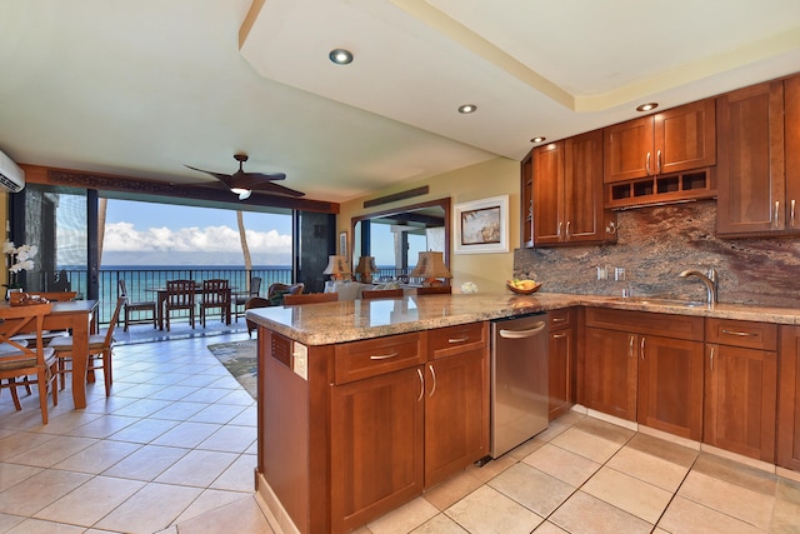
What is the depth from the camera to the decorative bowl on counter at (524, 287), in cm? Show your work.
Edge pixels: (506, 286), (541, 286)
Real span across the line of sight ≈ 31.7 cm
Apparent span = 541 - 506 = 35 px
Focal length ≈ 340 px
Depth = focal length × real span / apparent span = 340 × 31.7 / 35 = 307.9 cm
